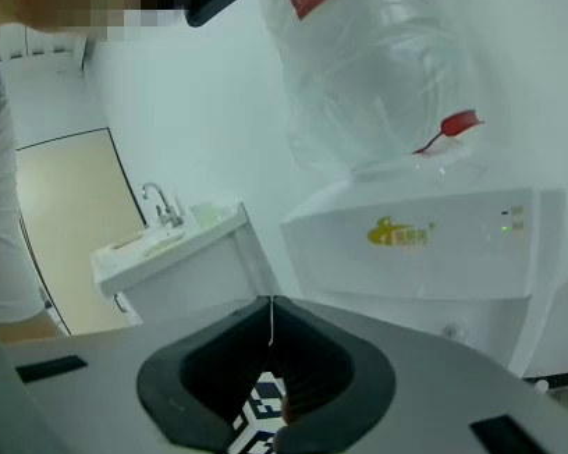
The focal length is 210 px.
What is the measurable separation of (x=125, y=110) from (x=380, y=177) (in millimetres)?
1569

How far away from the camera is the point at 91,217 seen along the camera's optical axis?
1.25 m

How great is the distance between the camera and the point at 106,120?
1357mm

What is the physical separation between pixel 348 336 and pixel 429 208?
13.9 centimetres

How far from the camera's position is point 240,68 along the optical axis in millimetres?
494

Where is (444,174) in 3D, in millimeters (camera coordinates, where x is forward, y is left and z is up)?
(173, -156, 45)

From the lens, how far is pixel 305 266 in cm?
28.0

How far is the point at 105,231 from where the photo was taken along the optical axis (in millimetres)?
1310

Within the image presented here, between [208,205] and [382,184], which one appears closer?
[382,184]

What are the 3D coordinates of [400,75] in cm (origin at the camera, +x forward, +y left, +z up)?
(15.8, -11.6, 14.1)

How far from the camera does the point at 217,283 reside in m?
0.71

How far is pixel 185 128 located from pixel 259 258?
606 mm

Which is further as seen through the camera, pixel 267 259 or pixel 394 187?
pixel 267 259

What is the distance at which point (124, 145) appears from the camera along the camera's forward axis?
4.097 feet

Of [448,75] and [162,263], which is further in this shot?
[162,263]

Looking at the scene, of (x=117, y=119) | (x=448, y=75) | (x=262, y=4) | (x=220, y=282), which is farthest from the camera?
(x=117, y=119)

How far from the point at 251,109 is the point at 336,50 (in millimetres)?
428

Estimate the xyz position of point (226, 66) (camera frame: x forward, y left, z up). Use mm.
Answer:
(513, 174, 489)

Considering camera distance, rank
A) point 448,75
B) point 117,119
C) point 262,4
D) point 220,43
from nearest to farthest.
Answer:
point 448,75
point 262,4
point 220,43
point 117,119

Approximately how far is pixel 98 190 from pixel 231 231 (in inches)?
56.39

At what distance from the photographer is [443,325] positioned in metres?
0.20

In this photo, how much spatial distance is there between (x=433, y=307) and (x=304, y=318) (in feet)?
0.62

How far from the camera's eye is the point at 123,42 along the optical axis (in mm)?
778
